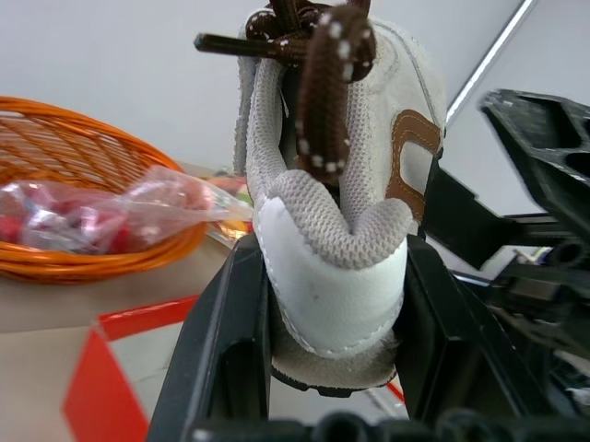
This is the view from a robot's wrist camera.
The distance from the camera to the spot at (359,343) comes out to 0.067m.
The real-world distance between the spot at (359,343) and the spot at (257,169) is approximately 0.041m.
The actual distance between the spot at (468,195) and the spot at (404,277) is close to 0.095m.
